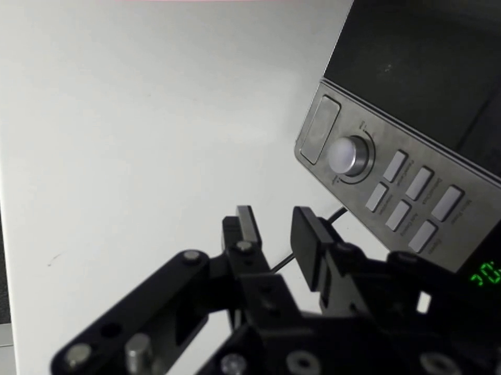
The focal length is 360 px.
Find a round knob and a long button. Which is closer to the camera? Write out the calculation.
Round knob: at (347, 152), depth ≈ 27.9 cm
Long button: at (424, 176), depth ≈ 23.3 cm
Compare the depths: 23.3 < 27.9
Closer: long button
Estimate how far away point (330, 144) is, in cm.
31.1
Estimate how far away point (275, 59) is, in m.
0.314
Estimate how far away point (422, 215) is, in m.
0.234
